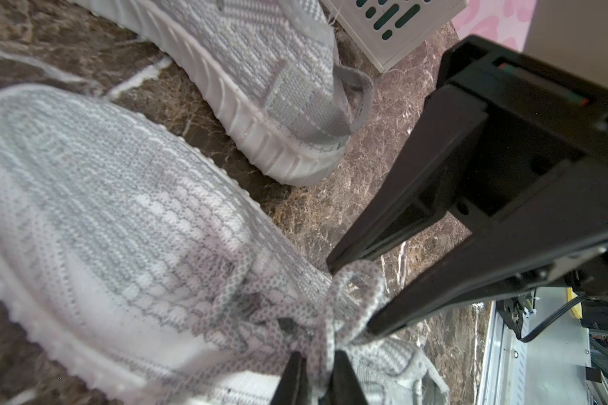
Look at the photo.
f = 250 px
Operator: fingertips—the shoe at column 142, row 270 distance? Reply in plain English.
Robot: The gap from the gripper tips to the shoe at column 142, row 270 is around 0.08 m.
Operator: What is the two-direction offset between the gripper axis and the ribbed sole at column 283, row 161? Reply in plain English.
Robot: Lining the jaws up with the ribbed sole at column 283, row 161 requires a translation of 0.02 m left and 0.05 m up.
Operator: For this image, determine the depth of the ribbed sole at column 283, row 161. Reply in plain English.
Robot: The z-distance from the camera to the ribbed sole at column 283, row 161 is 0.14 m.
